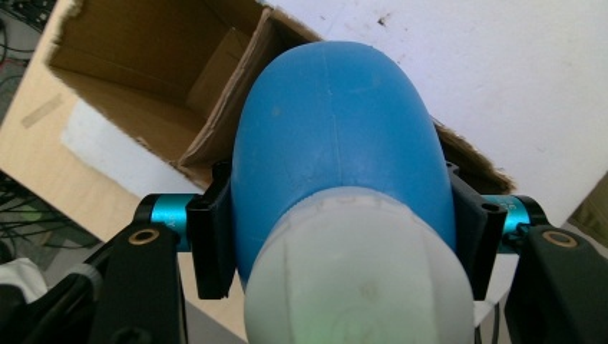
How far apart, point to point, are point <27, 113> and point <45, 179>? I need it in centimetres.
8.2 cm

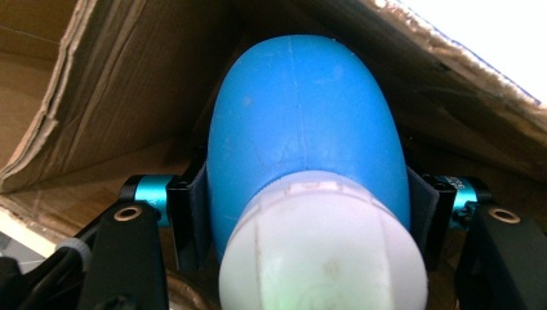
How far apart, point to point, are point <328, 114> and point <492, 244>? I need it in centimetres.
4.8 cm

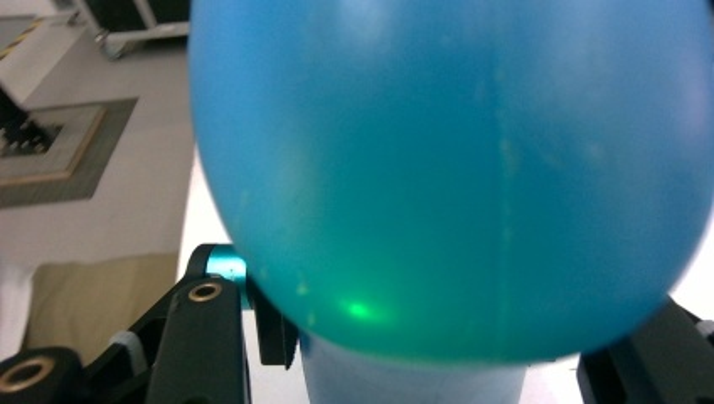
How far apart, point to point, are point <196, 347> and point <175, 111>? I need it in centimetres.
151.0 cm

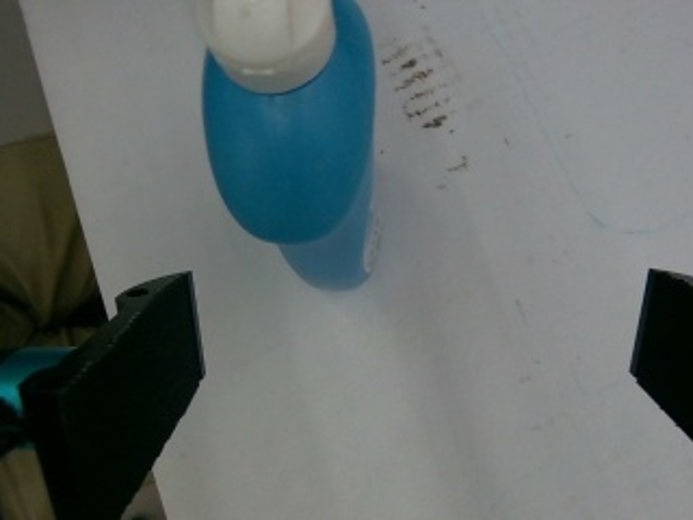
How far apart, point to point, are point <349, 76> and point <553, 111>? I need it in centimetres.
21.8 cm

